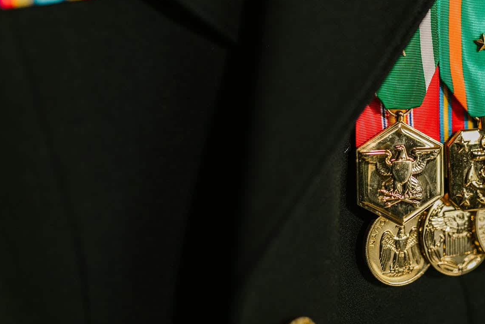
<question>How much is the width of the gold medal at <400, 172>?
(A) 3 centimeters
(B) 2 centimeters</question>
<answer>(A) 3 centimeters</answer>
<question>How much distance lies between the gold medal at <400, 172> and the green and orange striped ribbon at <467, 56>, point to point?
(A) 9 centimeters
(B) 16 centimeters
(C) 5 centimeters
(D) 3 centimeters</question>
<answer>(C) 5 centimeters</answer>
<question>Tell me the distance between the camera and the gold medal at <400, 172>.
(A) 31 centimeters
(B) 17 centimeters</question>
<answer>(A) 31 centimeters</answer>
